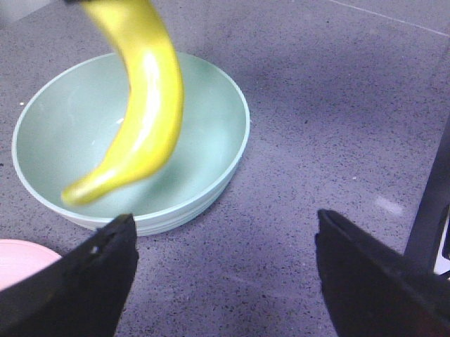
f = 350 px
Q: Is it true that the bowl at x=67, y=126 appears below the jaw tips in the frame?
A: No.
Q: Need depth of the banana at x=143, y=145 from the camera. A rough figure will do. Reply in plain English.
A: The banana at x=143, y=145 lies at roughly 21 cm from the camera.
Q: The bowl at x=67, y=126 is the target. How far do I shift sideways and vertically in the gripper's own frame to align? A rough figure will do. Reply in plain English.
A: Aligning the claw with the bowl at x=67, y=126 in gripper coordinates takes 15 cm to the left and 2 cm down.
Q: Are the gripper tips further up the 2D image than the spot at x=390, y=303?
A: Yes.
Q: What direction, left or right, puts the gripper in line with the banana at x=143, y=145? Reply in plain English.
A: In the photo, the banana at x=143, y=145 is found to the left of the gripper.
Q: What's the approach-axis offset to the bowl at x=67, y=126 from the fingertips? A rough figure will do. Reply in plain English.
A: For the fingertips to be even with the bowl at x=67, y=126, the arm must advance 23 cm.
